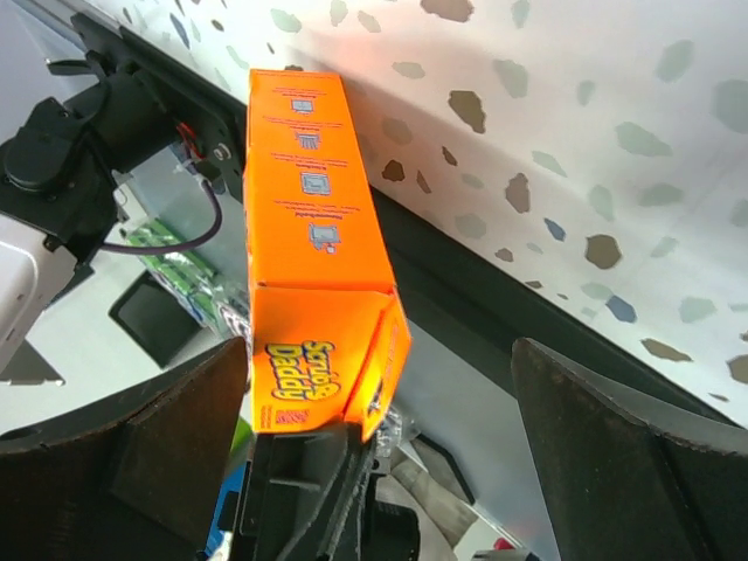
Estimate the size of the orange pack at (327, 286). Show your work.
Real span: about 15.6 cm
Edges: (321, 74), (331, 421)
Apparent span = sqrt((331 - 321)^2 + (421 - 74)^2) = 347 px
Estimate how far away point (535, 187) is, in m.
0.183
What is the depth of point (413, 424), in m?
0.535
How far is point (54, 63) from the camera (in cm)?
36.9
